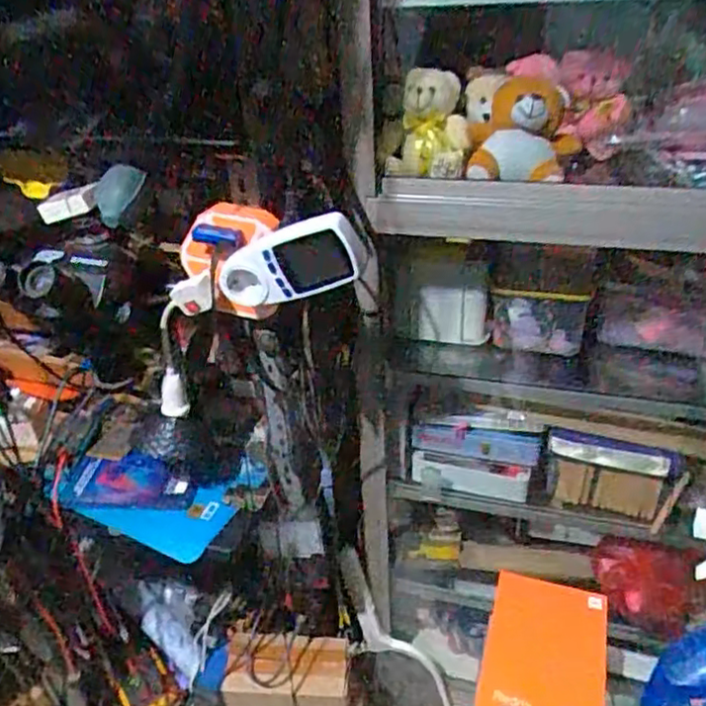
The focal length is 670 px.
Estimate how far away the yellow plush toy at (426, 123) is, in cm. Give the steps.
Opposite edges: (446, 70), (421, 177)
Physical span ≈ 14.1 cm
Span in pixels = sqrt((446 - 421)^2 + (177 - 70)^2) = 110 px
Distance from the camera = focal length * physical span / span in pixels = 670 * 14.1 / 110 = 85.9 cm
